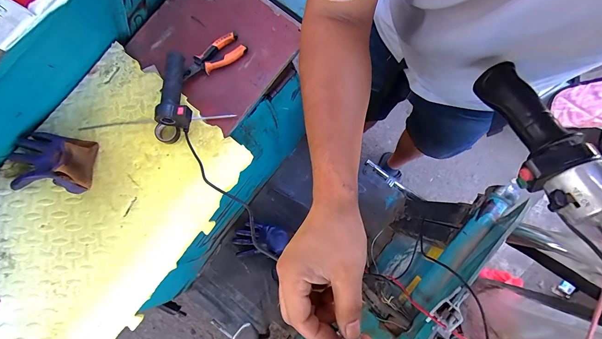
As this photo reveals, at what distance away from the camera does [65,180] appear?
51.3 cm

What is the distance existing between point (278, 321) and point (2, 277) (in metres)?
0.709

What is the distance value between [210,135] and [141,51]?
0.809 feet

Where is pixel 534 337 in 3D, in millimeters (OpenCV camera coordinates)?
(475, 343, 589)

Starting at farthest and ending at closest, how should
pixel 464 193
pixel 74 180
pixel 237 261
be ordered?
pixel 464 193 → pixel 237 261 → pixel 74 180

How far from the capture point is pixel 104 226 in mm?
549

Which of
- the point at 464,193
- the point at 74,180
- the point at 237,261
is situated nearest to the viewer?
the point at 74,180

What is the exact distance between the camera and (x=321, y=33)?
317 millimetres

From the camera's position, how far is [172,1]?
0.609 m

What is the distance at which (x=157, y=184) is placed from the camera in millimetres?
560

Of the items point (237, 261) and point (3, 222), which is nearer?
point (3, 222)

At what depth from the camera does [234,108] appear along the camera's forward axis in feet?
1.939

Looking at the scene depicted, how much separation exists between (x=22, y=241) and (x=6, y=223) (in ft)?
0.154

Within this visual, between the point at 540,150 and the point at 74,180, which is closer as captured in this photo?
the point at 540,150

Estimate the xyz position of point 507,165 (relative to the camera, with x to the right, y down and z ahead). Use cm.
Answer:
(95.4, -2.0, 132.3)

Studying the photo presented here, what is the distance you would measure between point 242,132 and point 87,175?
1.023 ft

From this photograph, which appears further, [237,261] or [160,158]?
[237,261]

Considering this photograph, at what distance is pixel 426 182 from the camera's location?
132.2cm

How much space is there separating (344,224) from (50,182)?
0.605m

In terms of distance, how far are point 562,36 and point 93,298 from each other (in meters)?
0.774

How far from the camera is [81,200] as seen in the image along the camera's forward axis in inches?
22.05

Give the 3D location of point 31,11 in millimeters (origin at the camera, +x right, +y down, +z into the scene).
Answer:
(-402, -236, 408)

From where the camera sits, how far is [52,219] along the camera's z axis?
1.800 ft
